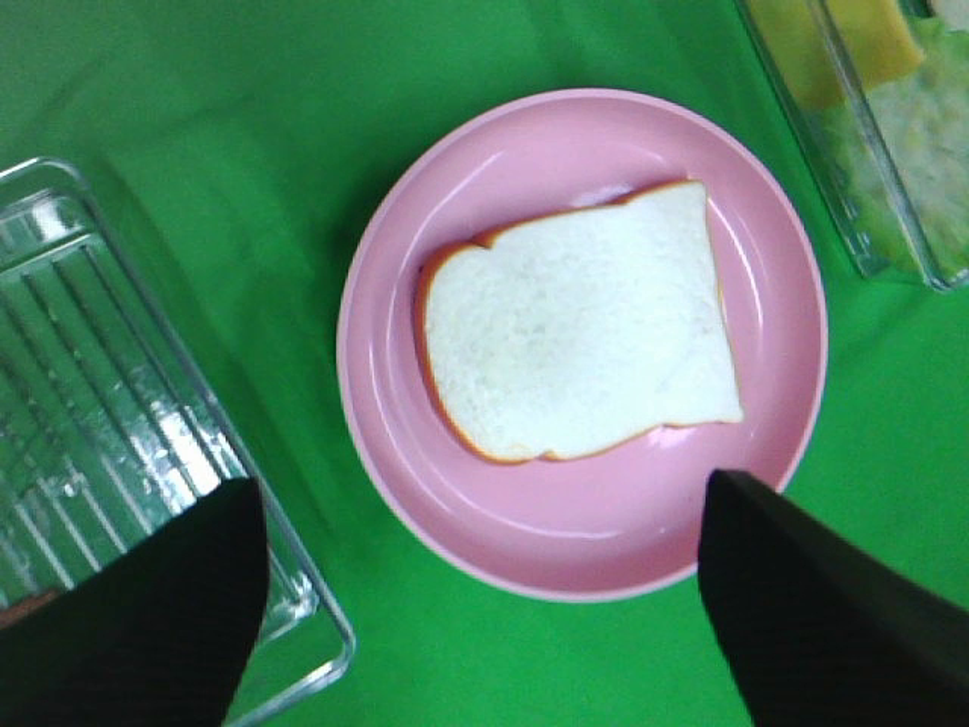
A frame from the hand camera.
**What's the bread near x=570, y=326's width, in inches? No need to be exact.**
5 in.

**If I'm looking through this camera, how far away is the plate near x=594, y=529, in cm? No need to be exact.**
32 cm.

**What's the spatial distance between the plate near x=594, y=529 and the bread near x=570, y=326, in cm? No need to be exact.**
9 cm.

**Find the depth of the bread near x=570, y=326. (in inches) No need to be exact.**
12 in.

